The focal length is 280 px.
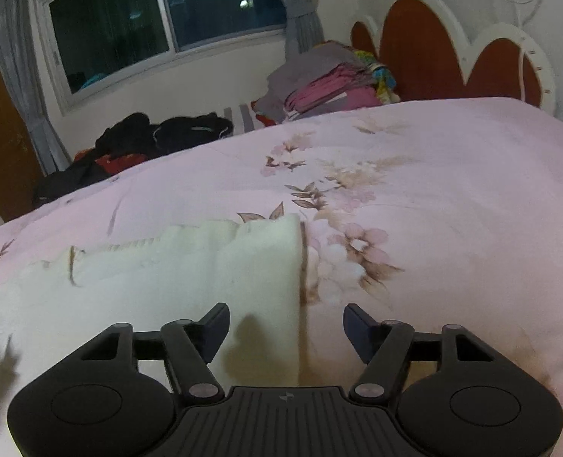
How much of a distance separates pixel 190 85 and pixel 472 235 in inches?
73.53

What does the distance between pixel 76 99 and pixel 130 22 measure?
66.1 centimetres

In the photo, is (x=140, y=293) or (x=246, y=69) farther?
(x=246, y=69)

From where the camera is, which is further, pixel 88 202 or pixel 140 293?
pixel 88 202

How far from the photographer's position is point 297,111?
118.6cm

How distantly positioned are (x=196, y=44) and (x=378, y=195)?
1838 millimetres

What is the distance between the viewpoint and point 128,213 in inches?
13.27

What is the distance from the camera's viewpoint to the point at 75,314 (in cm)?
21.6

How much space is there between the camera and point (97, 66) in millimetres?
1417

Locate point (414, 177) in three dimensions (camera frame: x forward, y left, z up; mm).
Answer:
(294, -150, 59)

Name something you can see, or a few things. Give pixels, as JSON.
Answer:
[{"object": "window", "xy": [155, 28]}]

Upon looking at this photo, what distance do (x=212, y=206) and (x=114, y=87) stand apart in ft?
6.08

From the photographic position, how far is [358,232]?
0.25 m

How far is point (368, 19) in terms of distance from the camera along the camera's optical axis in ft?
4.09

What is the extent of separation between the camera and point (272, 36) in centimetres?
155.4

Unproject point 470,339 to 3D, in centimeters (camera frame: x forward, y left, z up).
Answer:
(7.2, -6.1, -3.5)

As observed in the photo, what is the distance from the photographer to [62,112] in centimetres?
145.4
